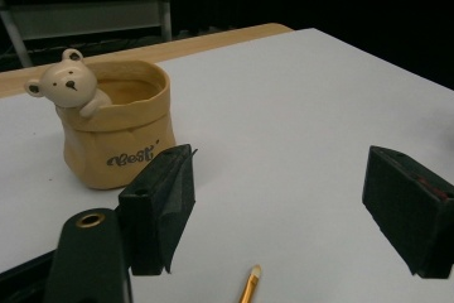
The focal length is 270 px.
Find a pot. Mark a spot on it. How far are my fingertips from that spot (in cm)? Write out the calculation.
Where the fingertips would meet: at (275, 169), depth ≈ 11.4 cm
Pot: at (117, 133), depth ≈ 18.6 cm
Forward = object depth − fingertip depth = 18.6 − 11.4 = 7.2 cm
Right of the fingertips ≈ -10.1 cm
Down from the fingertips ≈ -2.0 cm
Total distance = √(forward² + right² + down²) = √(7.2² + (-10.1)² + (-2.0)²) = 12.6 cm
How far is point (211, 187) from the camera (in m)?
0.235
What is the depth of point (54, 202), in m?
0.203
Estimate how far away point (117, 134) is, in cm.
18.6
